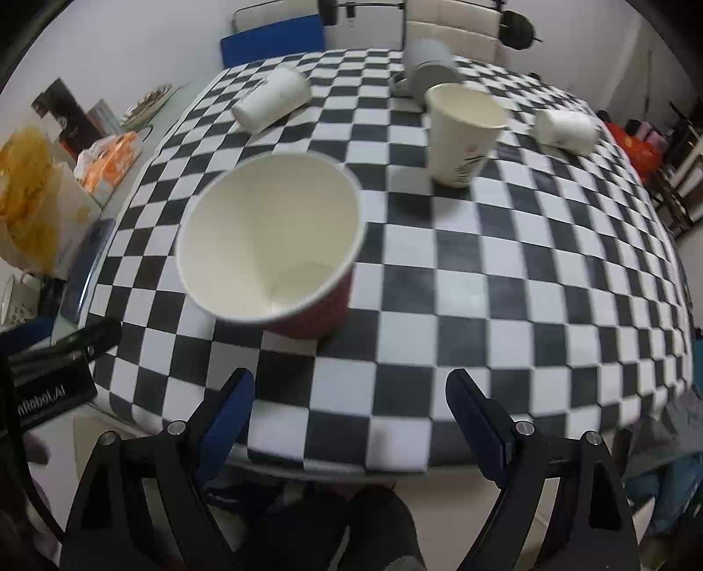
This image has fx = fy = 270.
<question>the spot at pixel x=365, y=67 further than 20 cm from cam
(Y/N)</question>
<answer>Y</answer>
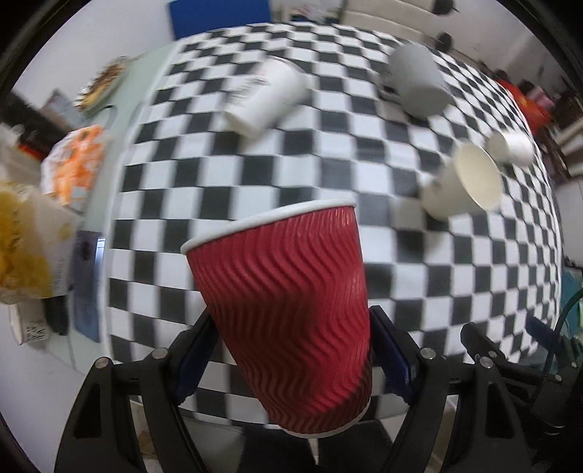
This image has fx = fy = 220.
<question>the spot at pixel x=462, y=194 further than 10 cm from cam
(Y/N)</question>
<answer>Y</answer>
